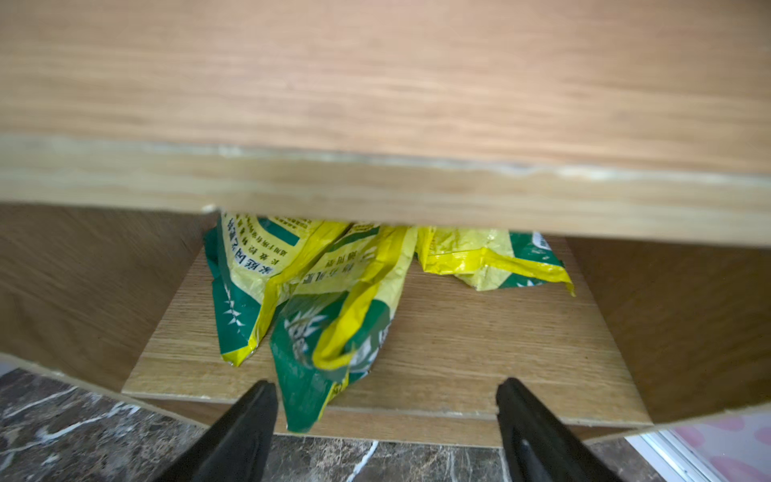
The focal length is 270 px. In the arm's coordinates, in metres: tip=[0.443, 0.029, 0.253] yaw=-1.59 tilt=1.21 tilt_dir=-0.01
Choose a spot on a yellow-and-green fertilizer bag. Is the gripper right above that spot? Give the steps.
Yellow-and-green fertilizer bag: pixel (333, 312)
Where the gripper would land: (384, 396)
Gap right in the picture ≈ -0.018 m
Gap up in the picture ≈ 0.020 m
Picture right, in the arm's axes = (cos(yaw), sin(yaw)) = (cos(-1.59), sin(-1.59)) = (-0.019, -1.000)
Picture up, in the arm's axes = (-sin(yaw), cos(yaw)) = (1.000, -0.019)
Move = gap right × picture right + gap up × picture up = -0.018 × (-0.019, -1.000) + 0.020 × (1.000, -0.019) = (0.020, 0.018) m
New position = tip + move = (0.443, 0.029) + (0.020, 0.018) = (0.463, 0.047) m
Length of the move = √(0.020² + 0.018²) = 0.027 m
Lined up (within 0.02 m)? 0.027 ≥ 0.02, so no
